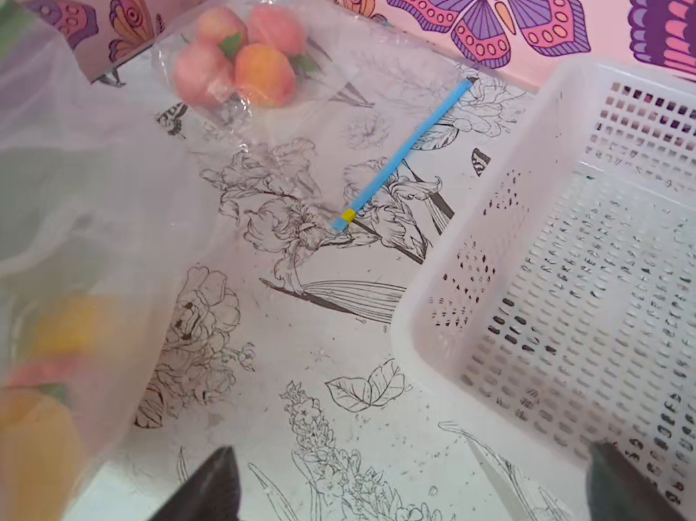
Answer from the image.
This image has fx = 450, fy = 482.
**In the picture, is the white basket at column 646, row 298 further left or further right than the reddish peach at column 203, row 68?
A. right B. left**
A

**The white basket at column 646, row 298 won't move. To reach it, does the reddish peach go up or down in the image?
A. down B. up**
A

**I'm curious, is the reddish peach narrower than 100 mm?
A. Yes B. No**
A

